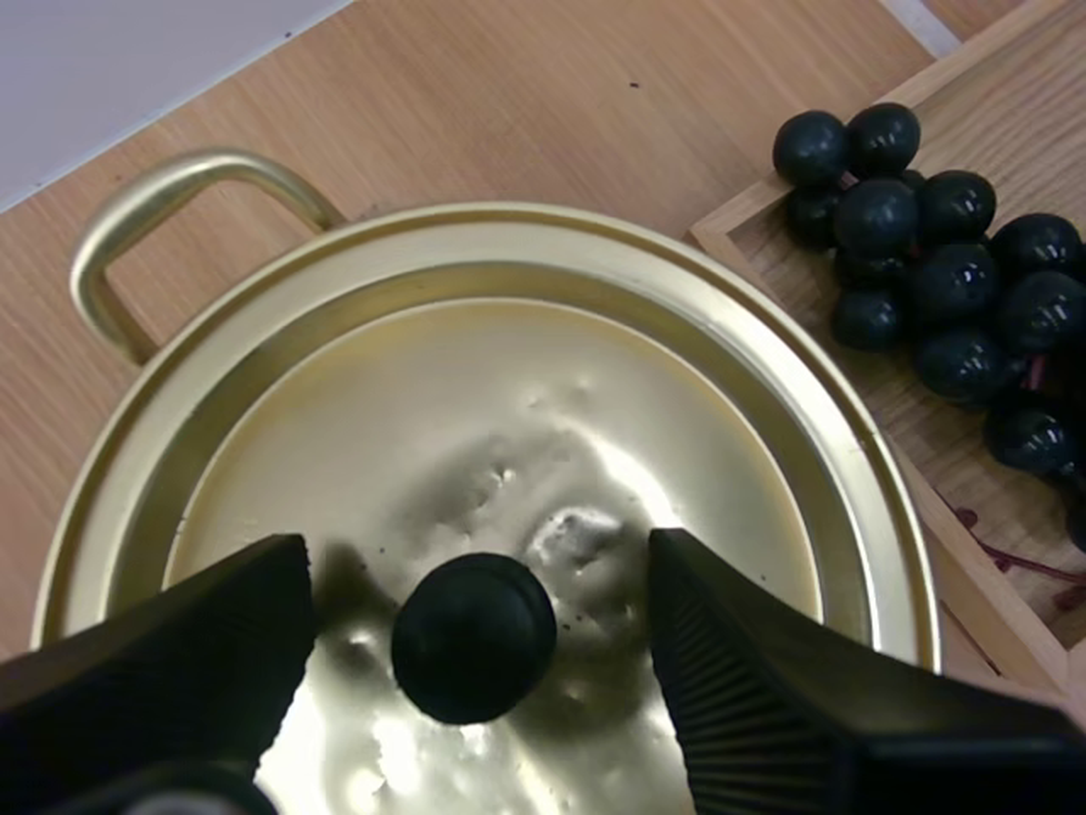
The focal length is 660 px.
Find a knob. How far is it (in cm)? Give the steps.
Pixel: (474, 637)
Edge pixels: (418, 584), (527, 693)
Apparent size = √((527 - 418)² + (693 - 584)²) = 154 px
Actual size ≈ 2.4 cm
Distance = focal length · actual size / apparent size = 660 · 2.4 / 154 = 10.3 cm
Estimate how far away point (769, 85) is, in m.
0.233
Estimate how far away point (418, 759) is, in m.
0.120
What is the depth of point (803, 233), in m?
0.202
